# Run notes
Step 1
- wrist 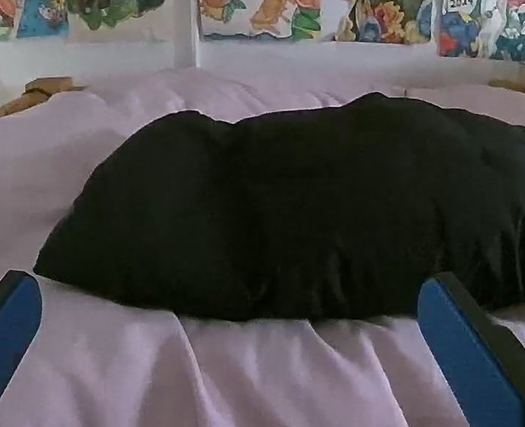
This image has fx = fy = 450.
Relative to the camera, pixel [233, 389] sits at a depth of 25.3 cm.
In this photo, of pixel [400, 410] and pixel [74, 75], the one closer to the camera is pixel [400, 410].
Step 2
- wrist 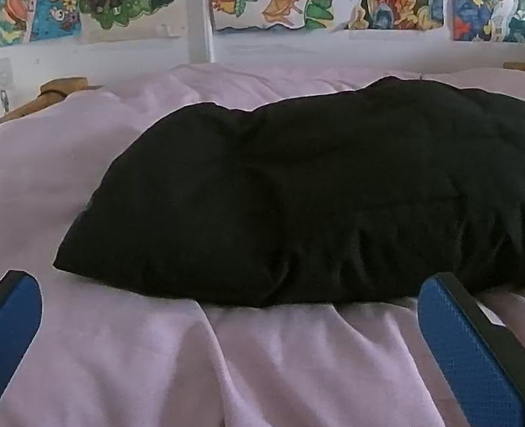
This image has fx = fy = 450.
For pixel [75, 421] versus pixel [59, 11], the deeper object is pixel [59, 11].
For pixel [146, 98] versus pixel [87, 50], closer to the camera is pixel [146, 98].
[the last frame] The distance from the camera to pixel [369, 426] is 21.4 cm.
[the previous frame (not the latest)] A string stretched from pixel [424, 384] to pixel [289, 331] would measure 9.9 cm.
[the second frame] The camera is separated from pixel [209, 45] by 93.3 cm.
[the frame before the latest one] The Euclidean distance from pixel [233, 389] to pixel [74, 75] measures 91.1 cm.
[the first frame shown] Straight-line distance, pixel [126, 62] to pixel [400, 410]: 91.9 cm.
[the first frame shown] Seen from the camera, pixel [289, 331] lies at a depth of 29.8 cm.
